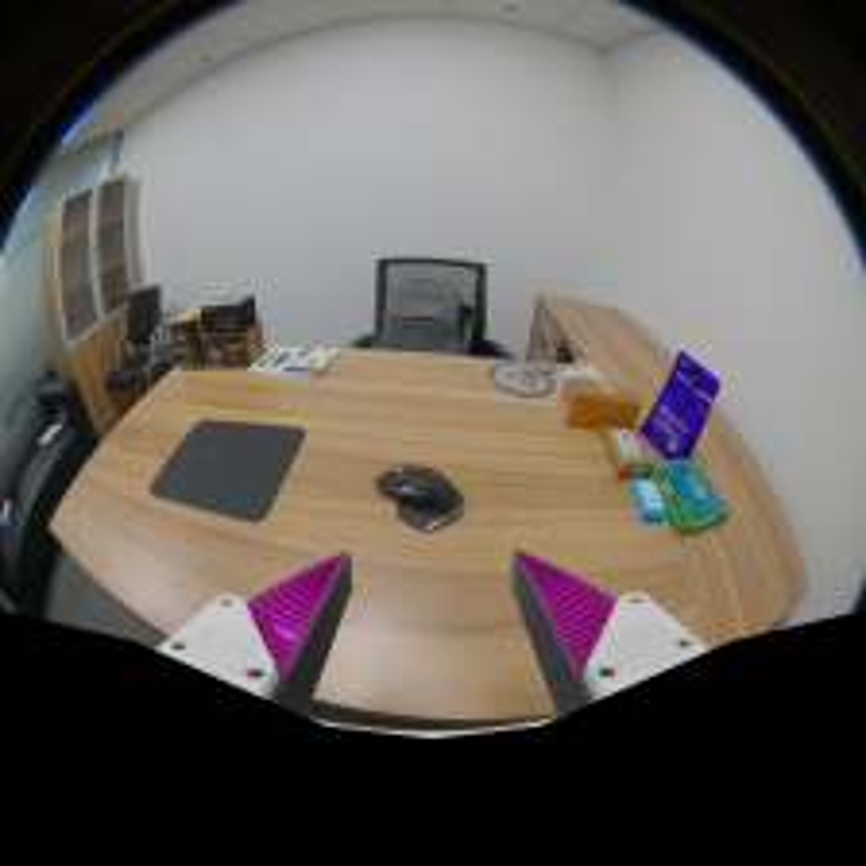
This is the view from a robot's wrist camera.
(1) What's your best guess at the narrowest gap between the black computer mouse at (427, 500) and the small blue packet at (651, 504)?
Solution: 28.1 cm
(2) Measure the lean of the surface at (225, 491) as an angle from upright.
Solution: 90°
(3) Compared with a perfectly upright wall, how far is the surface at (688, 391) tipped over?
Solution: 11°
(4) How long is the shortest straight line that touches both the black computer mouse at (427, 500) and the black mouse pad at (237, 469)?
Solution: 14.9 cm
